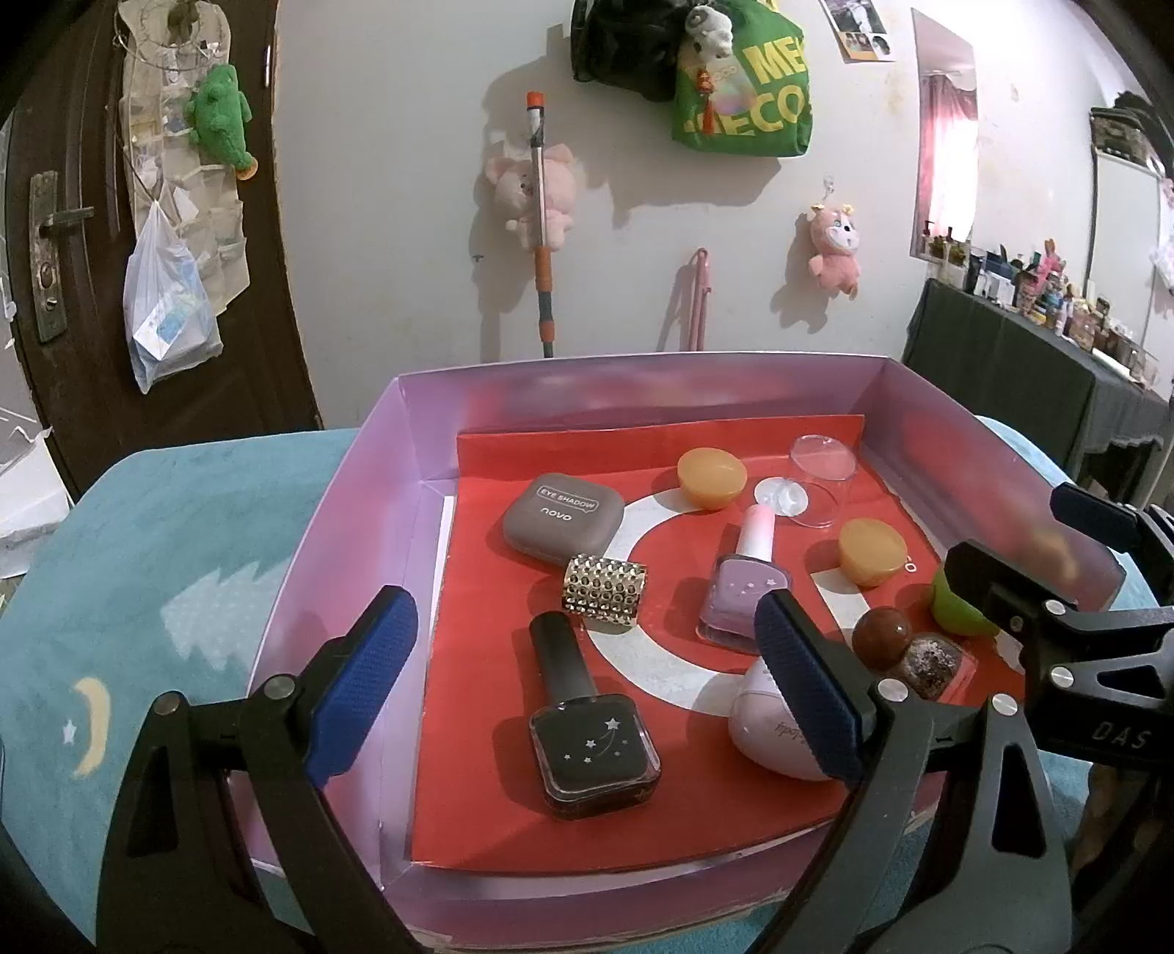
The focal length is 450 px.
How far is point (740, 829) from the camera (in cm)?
10.1
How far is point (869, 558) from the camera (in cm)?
17.6
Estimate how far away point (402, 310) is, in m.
1.04
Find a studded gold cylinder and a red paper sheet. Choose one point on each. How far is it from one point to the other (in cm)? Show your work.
Studded gold cylinder: pixel (601, 588), depth ≈ 16.7 cm
Red paper sheet: pixel (483, 816), depth ≈ 10.8 cm
Difference in the image plane ≈ 7.3 cm
Depth difference = 16.7 - 10.8 = 5.9 cm
Total distance = √(difference in the image plane² + depth difference²) = √(7.3² + 5.9²) = 9.4 cm
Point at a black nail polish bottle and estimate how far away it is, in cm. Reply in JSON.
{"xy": [593, 746], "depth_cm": 11.1}
